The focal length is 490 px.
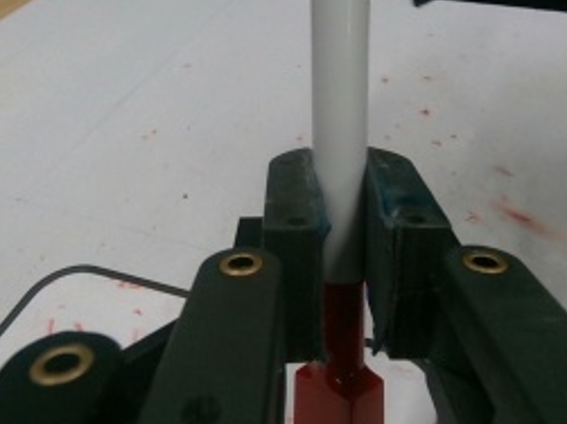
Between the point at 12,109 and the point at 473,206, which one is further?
the point at 12,109

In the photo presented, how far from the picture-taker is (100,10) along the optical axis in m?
0.393

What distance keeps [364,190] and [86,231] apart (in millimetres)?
172

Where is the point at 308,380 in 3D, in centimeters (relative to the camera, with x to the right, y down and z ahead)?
(0.5, 3.2, 9.2)

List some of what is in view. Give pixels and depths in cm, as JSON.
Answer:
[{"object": "white barrel", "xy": [337, 98], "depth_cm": 8.0}]

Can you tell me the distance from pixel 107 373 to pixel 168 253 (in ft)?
0.519

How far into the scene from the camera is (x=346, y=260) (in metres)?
0.090

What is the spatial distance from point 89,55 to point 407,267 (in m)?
0.327

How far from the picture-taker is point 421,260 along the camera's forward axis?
0.073 metres

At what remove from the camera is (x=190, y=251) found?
0.694ft

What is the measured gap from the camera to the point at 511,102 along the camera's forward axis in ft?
0.907

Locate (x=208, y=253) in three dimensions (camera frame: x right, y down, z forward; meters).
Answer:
(-0.031, 0.018, 0.210)

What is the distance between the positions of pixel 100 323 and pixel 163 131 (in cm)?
12.4

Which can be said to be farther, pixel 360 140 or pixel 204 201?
pixel 204 201

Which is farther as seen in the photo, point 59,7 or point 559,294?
point 59,7

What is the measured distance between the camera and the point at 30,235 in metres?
0.224

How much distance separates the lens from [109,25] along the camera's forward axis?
37.3 cm

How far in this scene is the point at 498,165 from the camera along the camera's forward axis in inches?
9.42
